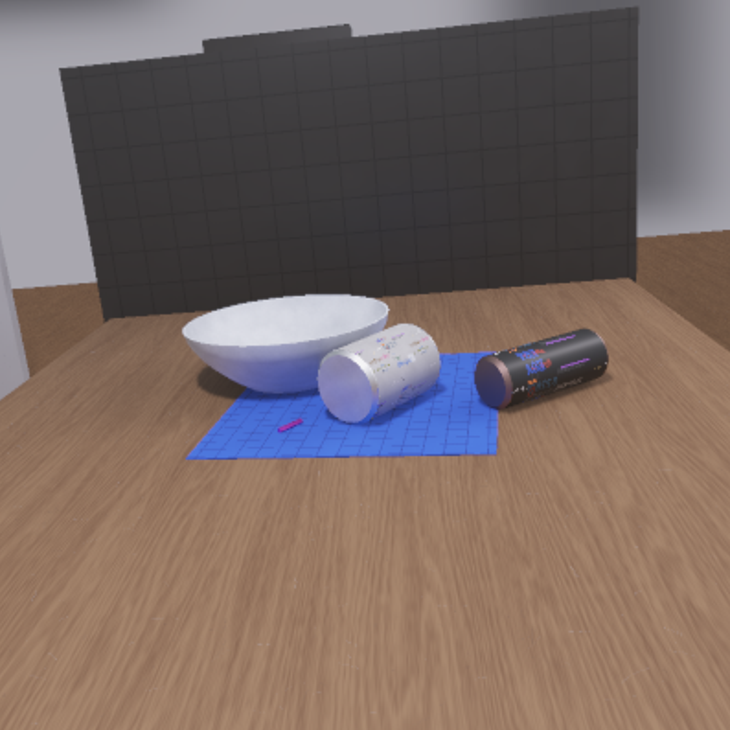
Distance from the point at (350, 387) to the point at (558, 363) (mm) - 200 millimetres
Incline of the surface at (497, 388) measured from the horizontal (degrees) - 90 degrees
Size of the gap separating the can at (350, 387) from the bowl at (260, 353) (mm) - 13 millimetres
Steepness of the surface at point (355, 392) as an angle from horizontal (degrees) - 90 degrees
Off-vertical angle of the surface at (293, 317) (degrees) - 35 degrees
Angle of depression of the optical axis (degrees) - 17 degrees
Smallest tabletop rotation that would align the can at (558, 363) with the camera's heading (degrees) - 59 degrees
